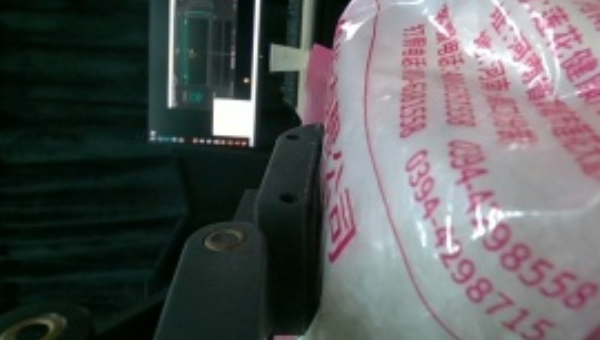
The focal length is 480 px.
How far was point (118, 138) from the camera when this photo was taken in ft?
7.34

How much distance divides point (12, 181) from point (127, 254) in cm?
59.1

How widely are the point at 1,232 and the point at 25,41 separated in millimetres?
861

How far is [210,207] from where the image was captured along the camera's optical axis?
2089 mm

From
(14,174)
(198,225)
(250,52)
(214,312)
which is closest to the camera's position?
(214,312)

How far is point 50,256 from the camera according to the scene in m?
2.34

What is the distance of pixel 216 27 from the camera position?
73.22 inches

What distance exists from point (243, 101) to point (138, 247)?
0.92 m

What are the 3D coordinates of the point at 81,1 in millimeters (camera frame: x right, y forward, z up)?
(-914, 2138, 714)

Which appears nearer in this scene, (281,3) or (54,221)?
(281,3)

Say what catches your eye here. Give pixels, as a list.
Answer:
- bulging bag [552,176]

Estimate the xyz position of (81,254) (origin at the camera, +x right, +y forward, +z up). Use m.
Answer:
(-0.992, 2.334, -0.387)

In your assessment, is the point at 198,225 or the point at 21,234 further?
the point at 21,234

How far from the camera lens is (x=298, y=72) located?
4.911ft

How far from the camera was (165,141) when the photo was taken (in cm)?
193.6

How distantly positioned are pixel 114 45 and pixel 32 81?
388 mm

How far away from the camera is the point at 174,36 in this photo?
6.159 ft

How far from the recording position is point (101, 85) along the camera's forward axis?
86.58 inches
